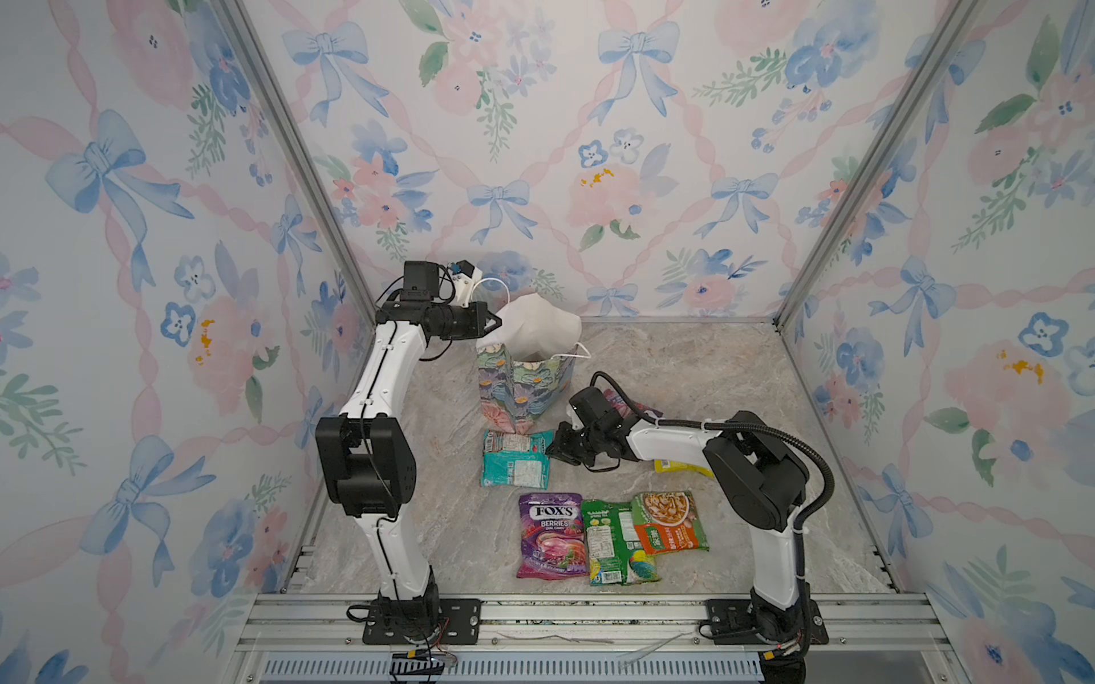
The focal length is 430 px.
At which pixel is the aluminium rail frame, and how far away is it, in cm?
(522, 640), 74.1 cm
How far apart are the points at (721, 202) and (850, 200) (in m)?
0.274
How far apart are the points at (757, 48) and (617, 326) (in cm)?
67.2
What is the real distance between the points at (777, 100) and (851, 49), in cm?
12.8
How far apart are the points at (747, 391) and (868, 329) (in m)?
0.284
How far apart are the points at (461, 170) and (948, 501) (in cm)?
112.1
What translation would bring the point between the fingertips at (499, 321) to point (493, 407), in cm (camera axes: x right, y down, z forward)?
-2.8, 18.8, 9.9
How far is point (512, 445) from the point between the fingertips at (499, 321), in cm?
27.5
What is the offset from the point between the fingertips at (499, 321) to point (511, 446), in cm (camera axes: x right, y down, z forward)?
1.8, 27.0, 5.5
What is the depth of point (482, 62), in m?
0.787
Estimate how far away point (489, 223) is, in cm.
103.6
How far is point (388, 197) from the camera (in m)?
0.976
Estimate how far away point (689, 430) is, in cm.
61.7
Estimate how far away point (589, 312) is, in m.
1.254
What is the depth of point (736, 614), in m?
0.756
